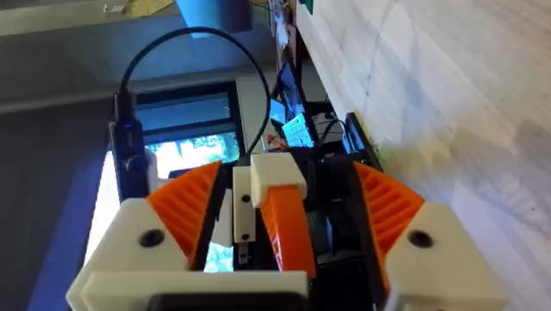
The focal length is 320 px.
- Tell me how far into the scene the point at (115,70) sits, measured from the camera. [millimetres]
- ~2583 mm
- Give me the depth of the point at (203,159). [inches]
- ~105.6 in
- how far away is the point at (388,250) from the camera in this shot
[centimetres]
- ~11.4 cm
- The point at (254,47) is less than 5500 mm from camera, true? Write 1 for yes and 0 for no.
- 1
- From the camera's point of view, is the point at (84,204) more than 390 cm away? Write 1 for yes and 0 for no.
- 0
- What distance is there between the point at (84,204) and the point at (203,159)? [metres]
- ~0.908 m
